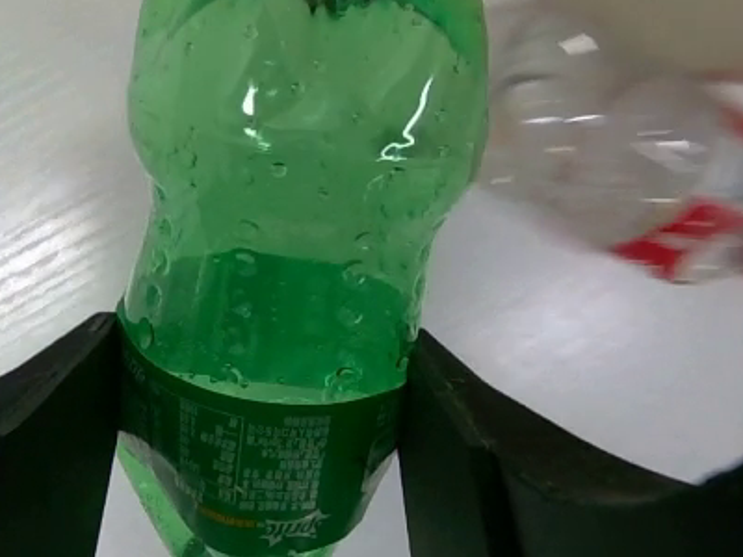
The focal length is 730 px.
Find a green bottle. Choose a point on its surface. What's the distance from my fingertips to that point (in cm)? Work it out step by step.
Where the fingertips would meet: pixel (258, 337), depth ≈ 14.9 cm
Green bottle: pixel (307, 101), depth ≈ 11.2 cm
Ahead = object depth - fingertip depth = 11.2 - 14.9 = -3.7 cm
Right of the fingertips ≈ 0.9 cm
Down from the fingertips ≈ -4.0 cm
Total distance = sqrt(ahead^2 + right^2 + down^2) = sqrt((-3.7)^2 + 0.9^2 + (-4.0)^2) = 5.5 cm
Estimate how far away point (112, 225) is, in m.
0.24
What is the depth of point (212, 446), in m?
0.12
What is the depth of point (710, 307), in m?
0.28
